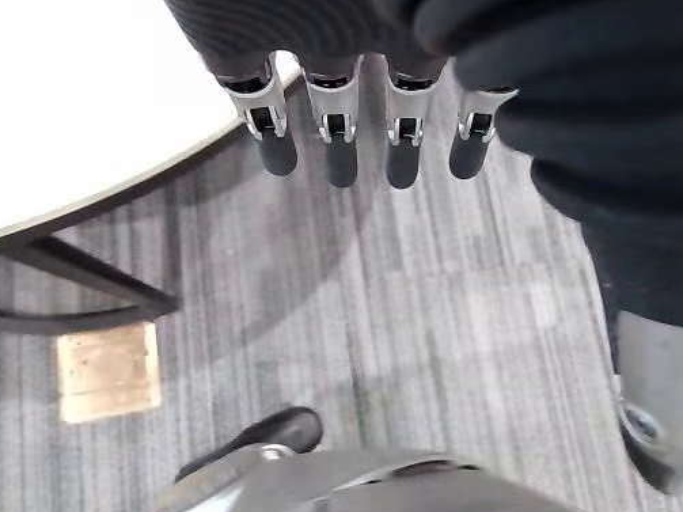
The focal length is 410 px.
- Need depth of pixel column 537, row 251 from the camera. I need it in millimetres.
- 656 millimetres
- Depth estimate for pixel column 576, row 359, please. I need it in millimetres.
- 618 millimetres
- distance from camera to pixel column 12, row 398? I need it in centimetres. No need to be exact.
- 59 centimetres
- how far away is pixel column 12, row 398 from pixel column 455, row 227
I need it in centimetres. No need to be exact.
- 68 centimetres
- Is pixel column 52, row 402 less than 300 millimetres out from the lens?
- nope
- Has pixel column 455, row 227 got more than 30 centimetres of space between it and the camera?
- yep
